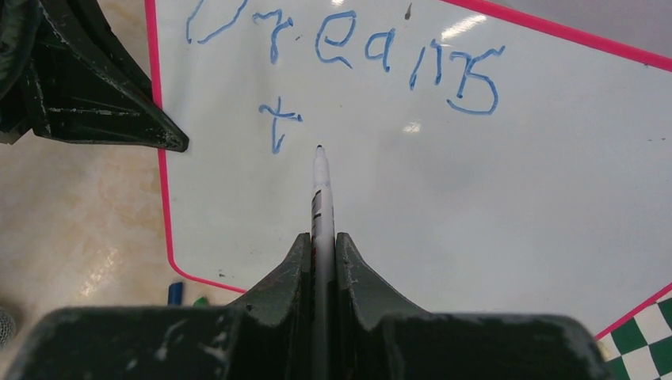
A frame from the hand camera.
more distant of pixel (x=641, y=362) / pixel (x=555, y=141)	Pixel (x=641, y=362).
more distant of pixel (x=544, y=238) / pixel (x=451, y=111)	Pixel (x=544, y=238).
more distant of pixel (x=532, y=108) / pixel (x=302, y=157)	Pixel (x=302, y=157).
